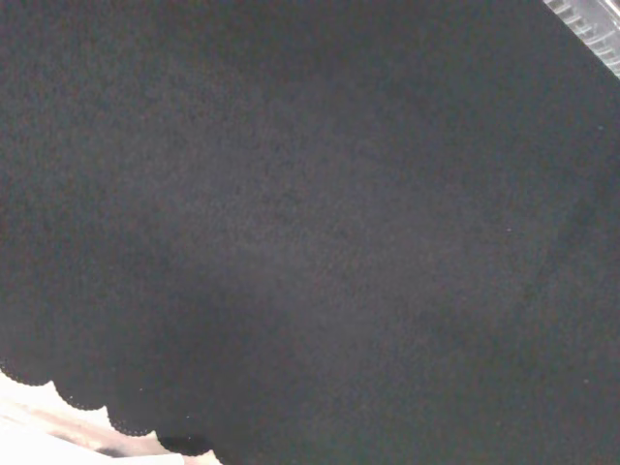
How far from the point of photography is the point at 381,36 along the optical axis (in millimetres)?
278

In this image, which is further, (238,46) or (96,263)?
(96,263)

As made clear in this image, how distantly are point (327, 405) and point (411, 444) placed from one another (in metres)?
0.057

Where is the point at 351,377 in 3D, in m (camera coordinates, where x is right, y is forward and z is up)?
(0.022, 0.341, -0.083)

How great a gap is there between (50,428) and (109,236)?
0.129m

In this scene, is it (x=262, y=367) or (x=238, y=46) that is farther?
(x=262, y=367)

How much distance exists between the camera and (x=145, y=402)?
0.346 m

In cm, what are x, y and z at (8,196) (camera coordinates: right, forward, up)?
(-15.5, 30.5, 1.9)

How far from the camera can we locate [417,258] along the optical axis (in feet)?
1.039

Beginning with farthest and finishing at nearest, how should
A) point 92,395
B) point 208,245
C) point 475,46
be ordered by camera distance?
point 92,395, point 208,245, point 475,46

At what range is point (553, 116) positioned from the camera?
0.953ft

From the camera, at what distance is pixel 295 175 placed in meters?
0.301

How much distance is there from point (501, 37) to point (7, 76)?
0.767 ft

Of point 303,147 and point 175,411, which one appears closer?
point 303,147

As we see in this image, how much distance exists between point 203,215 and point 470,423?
19.8 cm

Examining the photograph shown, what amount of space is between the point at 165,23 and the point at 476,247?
0.191 metres

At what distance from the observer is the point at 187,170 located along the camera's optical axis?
0.985 feet

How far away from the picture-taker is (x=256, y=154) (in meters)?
0.298

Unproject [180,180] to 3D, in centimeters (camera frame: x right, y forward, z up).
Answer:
(-6.7, 30.2, 2.7)

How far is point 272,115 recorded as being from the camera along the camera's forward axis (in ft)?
0.955

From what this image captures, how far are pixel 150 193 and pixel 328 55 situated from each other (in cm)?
11.3

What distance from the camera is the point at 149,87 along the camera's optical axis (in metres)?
0.286

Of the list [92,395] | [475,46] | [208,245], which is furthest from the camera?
[92,395]
